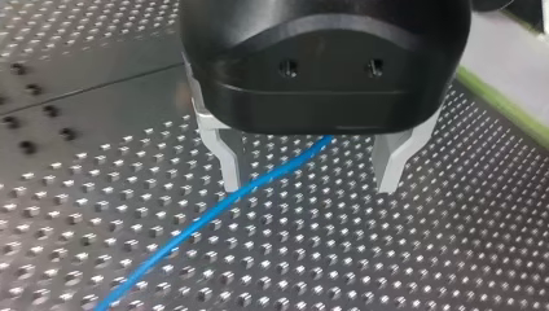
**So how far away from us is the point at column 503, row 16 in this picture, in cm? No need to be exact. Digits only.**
86

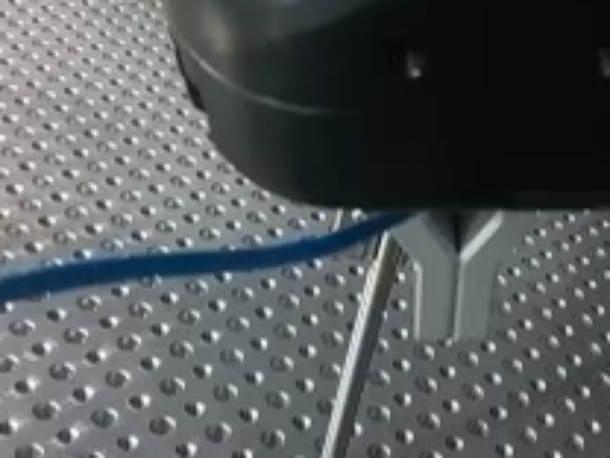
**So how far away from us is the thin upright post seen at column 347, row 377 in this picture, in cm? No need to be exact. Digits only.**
28

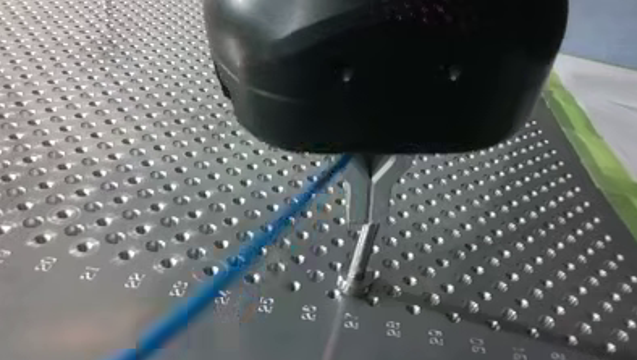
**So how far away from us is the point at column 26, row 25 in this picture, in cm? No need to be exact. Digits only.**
45

